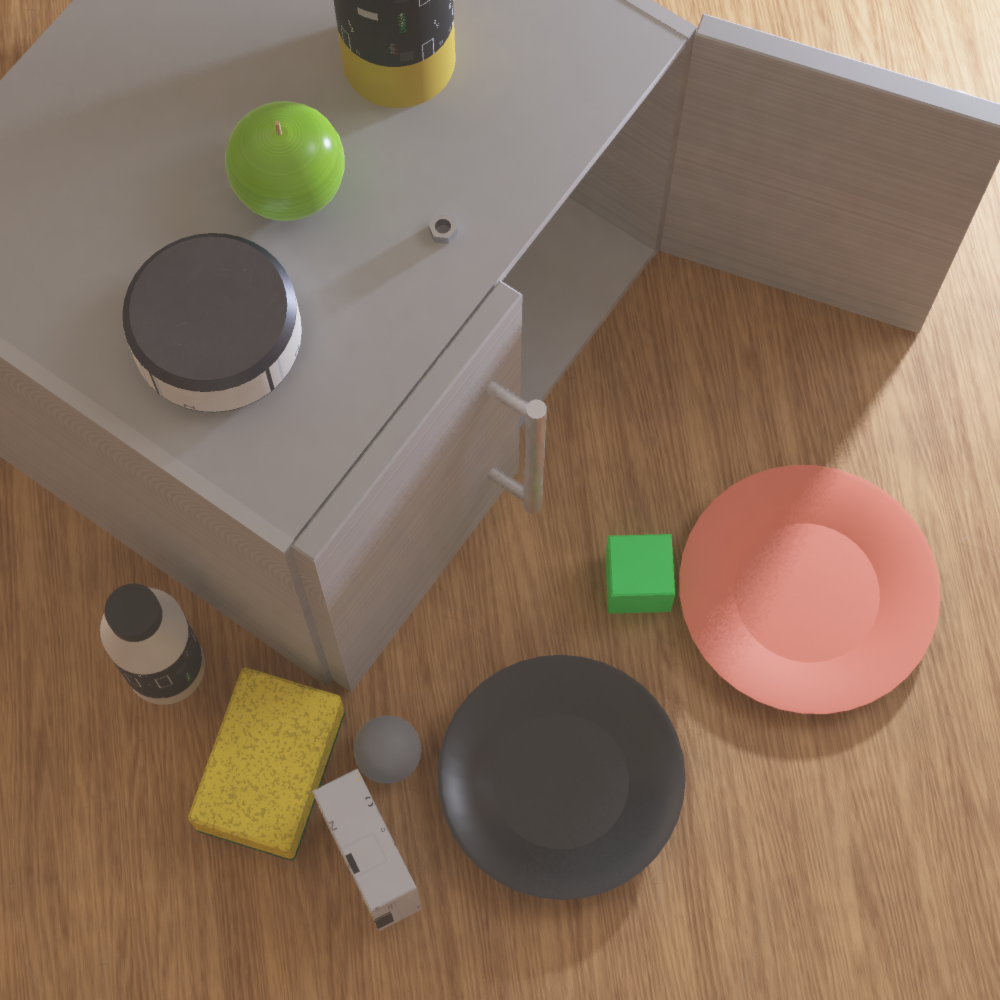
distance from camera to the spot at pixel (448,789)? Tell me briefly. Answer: 46.5 inches or so.
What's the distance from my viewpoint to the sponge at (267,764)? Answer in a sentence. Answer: It's roughly 46.1 inches from the lens.
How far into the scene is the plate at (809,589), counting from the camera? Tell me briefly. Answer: 48.8 inches from the camera.
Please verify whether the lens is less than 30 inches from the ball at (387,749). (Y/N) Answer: N
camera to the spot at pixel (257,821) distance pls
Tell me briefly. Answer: 45.6 inches.
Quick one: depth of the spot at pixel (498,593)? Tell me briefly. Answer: Approximately 48.9 inches.
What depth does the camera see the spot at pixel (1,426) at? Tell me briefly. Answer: Around 46.4 inches.
